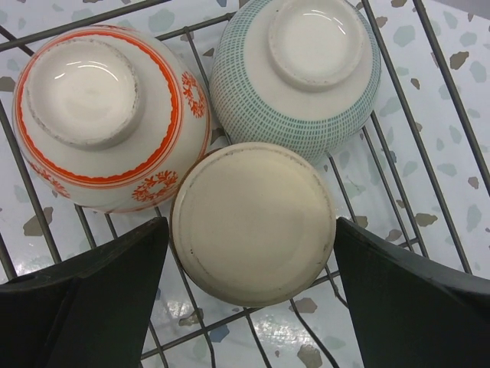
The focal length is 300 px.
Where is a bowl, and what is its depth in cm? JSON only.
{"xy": [111, 113], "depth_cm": 13.4}
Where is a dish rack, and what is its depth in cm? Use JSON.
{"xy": [21, 42], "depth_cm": 16.8}
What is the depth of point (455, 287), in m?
0.06
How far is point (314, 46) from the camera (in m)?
0.15
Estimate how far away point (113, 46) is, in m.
0.14
